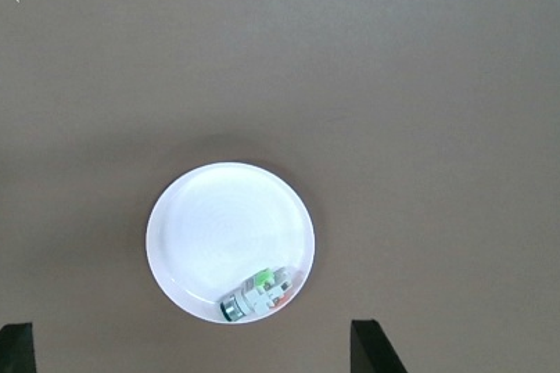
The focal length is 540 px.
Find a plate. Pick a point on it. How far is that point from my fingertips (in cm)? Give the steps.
Where the fingertips would meet: at (192, 332), depth ≈ 16.4 cm
Plate: at (229, 221), depth ≈ 59.7 cm
Forward = object depth - fingertip depth = 59.7 - 16.4 = 43.3 cm
Right of the fingertips ≈ 1.3 cm
Down from the fingertips ≈ 3.4 cm
Straight-line distance = sqrt(forward^2 + right^2 + down^2) = sqrt(43.3^2 + 1.3^2 + 3.4^2) = 43.5 cm
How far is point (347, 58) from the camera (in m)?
0.569
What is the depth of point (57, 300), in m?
0.626
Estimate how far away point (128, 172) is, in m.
0.599
